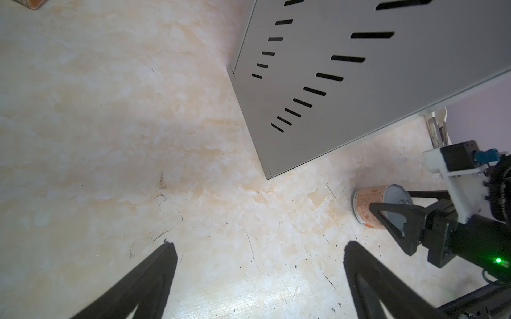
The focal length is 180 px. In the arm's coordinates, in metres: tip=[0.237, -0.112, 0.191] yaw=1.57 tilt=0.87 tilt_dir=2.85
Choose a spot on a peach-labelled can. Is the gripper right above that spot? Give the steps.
Peach-labelled can: pixel (366, 205)
Going straight down, the gripper lands at: (215, 235)
Gap right in the image ≈ 0.264 m
Gap up in the image ≈ 0.042 m
Image right, in the arm's axes = (cos(yaw), sin(yaw)) = (cos(1.57), sin(1.57)) = (0.001, 1.000)
Image up, in the arm's axes = (-sin(yaw), cos(yaw)) = (-1.000, 0.001)
Move = gap right * image right + gap up * image up = 0.264 * (0.001, 1.000) + 0.042 * (-1.000, 0.001) = (-0.042, 0.264) m
New position = tip + move = (0.237, -0.112) + (-0.042, 0.264) = (0.195, 0.152) m
Distance to move = sqrt((-0.042)^2 + 0.264^2) = 0.267 m
Lined up (within 0.02 m)? 0.267 >= 0.02, so no
